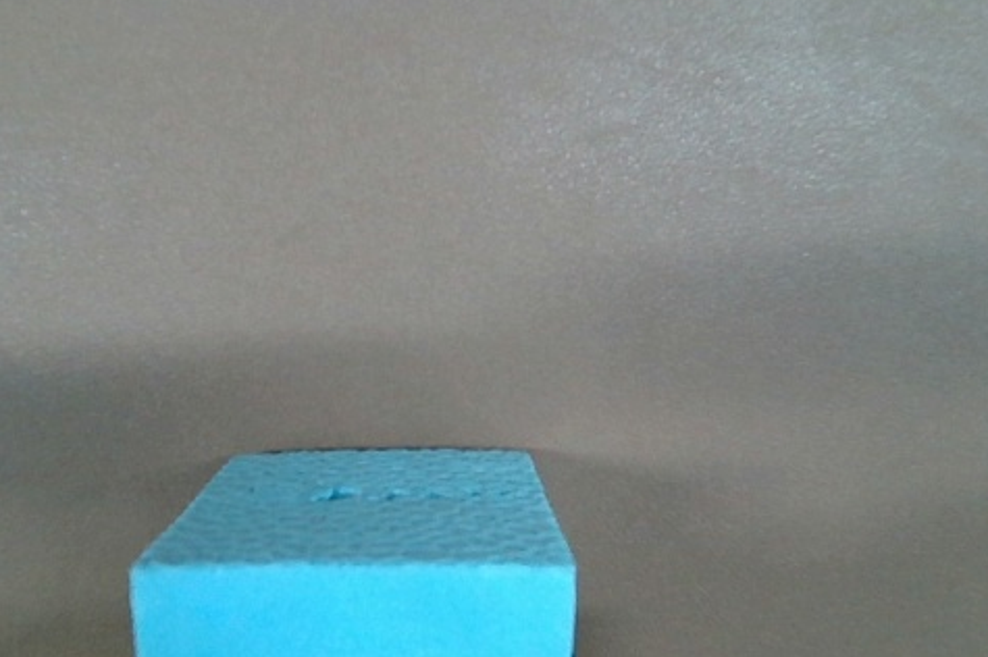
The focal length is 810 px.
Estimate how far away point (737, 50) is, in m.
0.158
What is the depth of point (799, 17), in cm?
15.8
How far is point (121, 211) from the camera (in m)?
0.160
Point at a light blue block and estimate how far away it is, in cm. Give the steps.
Position in the image: (390, 591)
Edges: (132, 591), (575, 591)
Apparent size = 575 − 132 = 443 px
Real size ≈ 5.7 cm
Depth = focal length × real size ÷ apparent size = 810 × 5.7 ÷ 443 = 10.4 cm
